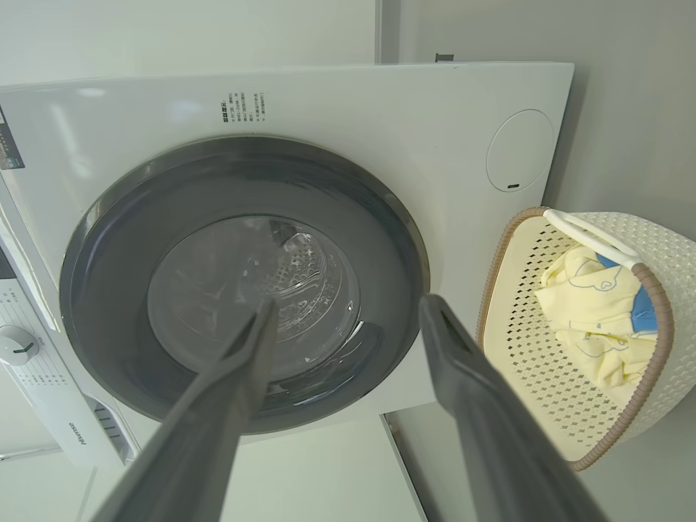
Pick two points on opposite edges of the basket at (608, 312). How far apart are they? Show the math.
True span ≈ 24.5 cm
Edge pixels: (528, 209), (678, 401)
Span in pixels = √((678 - 528)² + (401 - 209)²) = 244 px
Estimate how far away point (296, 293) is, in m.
0.570
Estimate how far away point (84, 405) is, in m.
0.509
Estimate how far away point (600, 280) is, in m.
0.391
